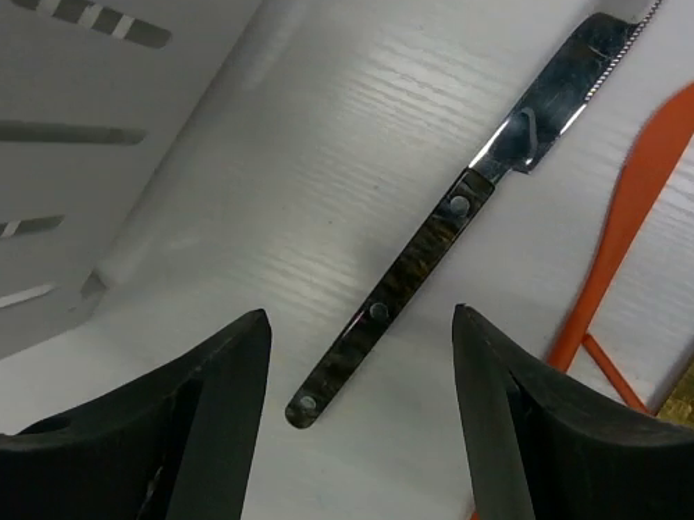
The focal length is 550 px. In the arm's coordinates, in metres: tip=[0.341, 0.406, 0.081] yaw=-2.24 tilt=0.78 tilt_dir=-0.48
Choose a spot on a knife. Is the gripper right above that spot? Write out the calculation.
Knife: pixel (569, 79)
Going straight down, the gripper lands at: (391, 289)
Error right in the image ≈ 0.059 m
Error up in the image ≈ 0.070 m
Image right, in the arm's axes = (cos(yaw), sin(yaw)) = (cos(-2.24), sin(-2.24)) = (-0.620, -0.784)
Image up, in the arm's axes = (-sin(yaw), cos(yaw)) = (0.784, -0.620)
Move = error right × image right + error up × image up = 0.059 × (-0.620, -0.784) + 0.070 × (0.784, -0.620) = (0.018, -0.090) m
New position = tip + move = (0.341, 0.406) + (0.018, -0.090) = (0.359, 0.316) m
Distance to move = √(0.018² + (-0.090)²) = 0.092 m
Lined up (within 0.02 m)? 0.092 ≥ 0.02, so no
